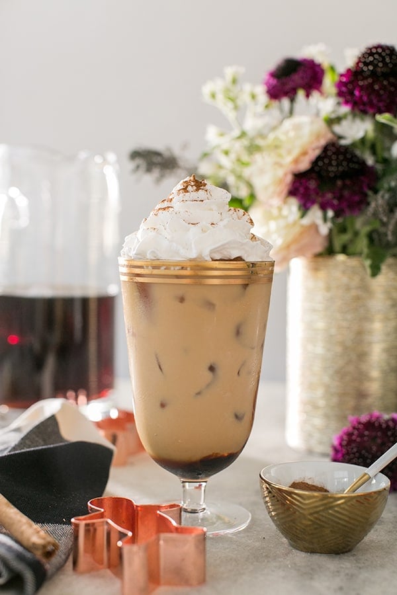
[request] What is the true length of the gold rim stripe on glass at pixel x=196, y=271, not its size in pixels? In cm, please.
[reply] ~7.8 centimeters
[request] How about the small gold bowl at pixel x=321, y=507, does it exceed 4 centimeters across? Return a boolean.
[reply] True
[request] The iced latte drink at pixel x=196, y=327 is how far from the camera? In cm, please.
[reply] ~57.2 centimeters
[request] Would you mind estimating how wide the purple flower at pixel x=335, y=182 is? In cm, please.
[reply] ~5.7 centimeters
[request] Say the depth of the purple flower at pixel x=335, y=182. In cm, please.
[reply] ~71.6 centimeters
